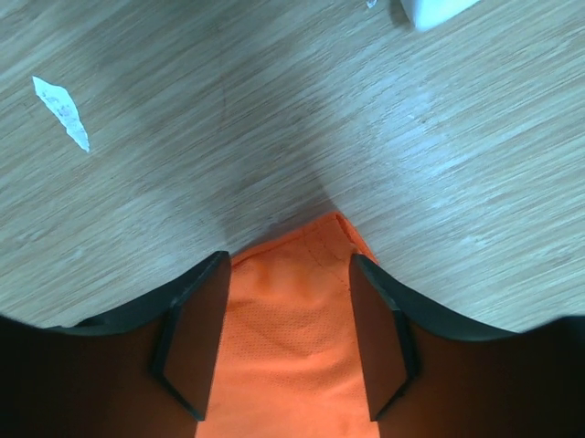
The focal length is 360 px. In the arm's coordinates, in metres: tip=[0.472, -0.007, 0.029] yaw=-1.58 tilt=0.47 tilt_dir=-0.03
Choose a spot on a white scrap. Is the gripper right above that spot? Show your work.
White scrap: pixel (56, 96)
Where the gripper would land: (287, 248)
Gap right in the image ≈ -0.085 m
Gap up in the image ≈ 0.065 m
Image right, in the arm's axes = (cos(yaw), sin(yaw)) = (cos(-1.58), sin(-1.58)) = (-0.009, -1.000)
Image up, in the arm's axes = (-sin(yaw), cos(yaw)) = (1.000, -0.009)
Move = gap right * image right + gap up * image up = -0.085 * (-0.009, -1.000) + 0.065 * (1.000, -0.009) = (0.066, 0.084) m
Target = tip + move = (0.472, -0.007) + (0.066, 0.084) = (0.538, 0.077) m
Distance to move = sqrt(0.066^2 + 0.084^2) = 0.107 m
Lined up (within 0.02 m)? 0.107 >= 0.02, so no
